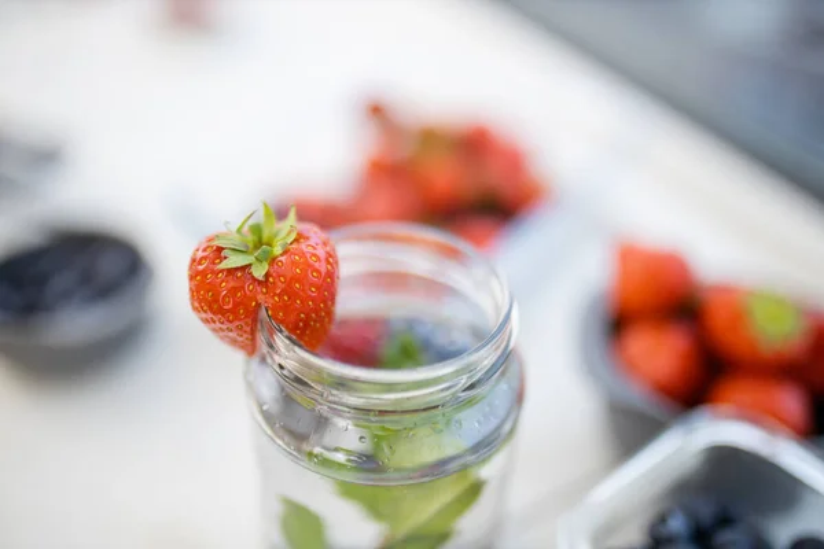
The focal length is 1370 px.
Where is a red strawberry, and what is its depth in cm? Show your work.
Position in the image: (265, 280)
Endpoints: (190, 286), (337, 276)
Size in pixels = √((337 − 190)² + (286 − 276)²) = 147 px
Real size ≈ 3.6 cm
Distance = focal length × real size / size in pixels = 1370 × 3.6 / 147 = 33.6 cm
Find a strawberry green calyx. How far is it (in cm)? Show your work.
Position in the image: (257, 242)
Endpoints: (219, 265), (297, 218)
Size in pixels = √((297 − 219)² + (265 − 218)²) = 91 px
Real size ≈ 2.2 cm
Distance = focal length × real size / size in pixels = 1370 × 2.2 / 91 = 33.1 cm
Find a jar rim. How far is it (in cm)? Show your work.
Position in the image: (431, 368)
Endpoints: (291, 352), (508, 291)
Size in pixels = √((508 − 291)² + (352 − 291)²) = 225 px
Real size ≈ 5.6 cm
Distance = focal length × real size / size in pixels = 1370 × 5.6 / 225 = 34.1 cm
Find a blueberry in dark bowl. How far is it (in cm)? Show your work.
Position in the image: (707, 514)
Endpoints: (679, 504), (732, 523)
Size in pixels = √((732 − 679)² + (523 − 504)²) = 56 px
Real size ≈ 1.6 cm
Distance = focal length × real size / size in pixels = 1370 × 1.6 / 56 = 39.1 cm
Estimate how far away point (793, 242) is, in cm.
56.6
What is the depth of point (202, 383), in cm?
48.3
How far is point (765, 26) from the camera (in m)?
0.655
